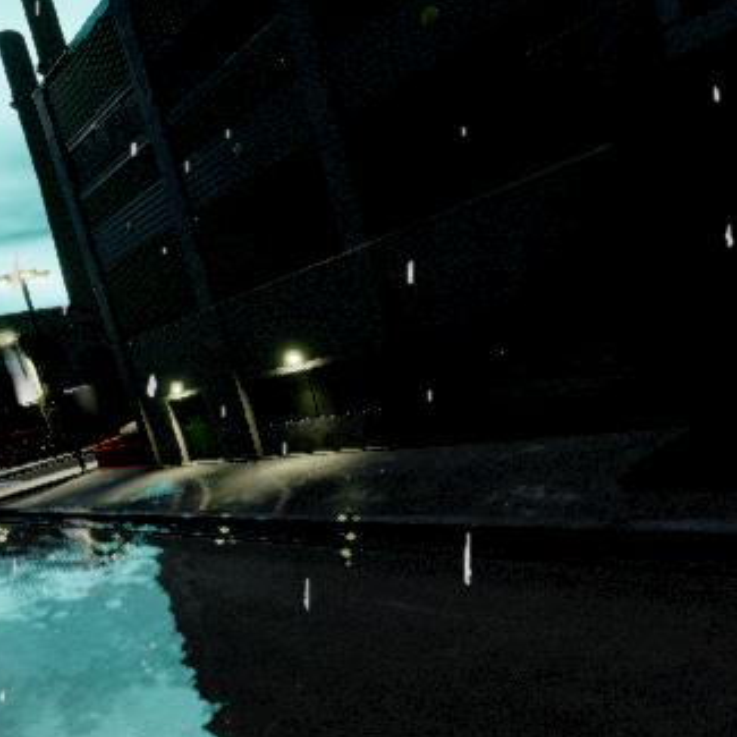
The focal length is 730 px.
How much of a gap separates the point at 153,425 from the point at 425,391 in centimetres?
1624

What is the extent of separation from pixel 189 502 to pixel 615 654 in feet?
55.8

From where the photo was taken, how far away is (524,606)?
276 inches

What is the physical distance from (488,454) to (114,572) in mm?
7414

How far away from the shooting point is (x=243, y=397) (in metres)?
24.3

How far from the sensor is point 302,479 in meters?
18.7

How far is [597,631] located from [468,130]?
37.8 feet

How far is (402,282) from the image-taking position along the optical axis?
17.5 meters

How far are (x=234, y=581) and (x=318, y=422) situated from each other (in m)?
10.7

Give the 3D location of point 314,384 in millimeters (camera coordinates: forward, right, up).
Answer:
(21533, -1449, -531)

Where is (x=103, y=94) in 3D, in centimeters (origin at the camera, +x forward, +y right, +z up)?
(2690, -874, 919)

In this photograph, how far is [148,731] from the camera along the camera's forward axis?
22.3 ft

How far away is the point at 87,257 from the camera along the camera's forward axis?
30795 mm

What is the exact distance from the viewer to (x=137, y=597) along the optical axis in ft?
38.4

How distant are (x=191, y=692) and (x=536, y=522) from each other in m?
4.25

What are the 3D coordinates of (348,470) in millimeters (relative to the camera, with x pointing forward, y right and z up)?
(17714, -404, -2524)

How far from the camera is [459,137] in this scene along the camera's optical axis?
50.1 ft

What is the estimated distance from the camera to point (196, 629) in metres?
9.31
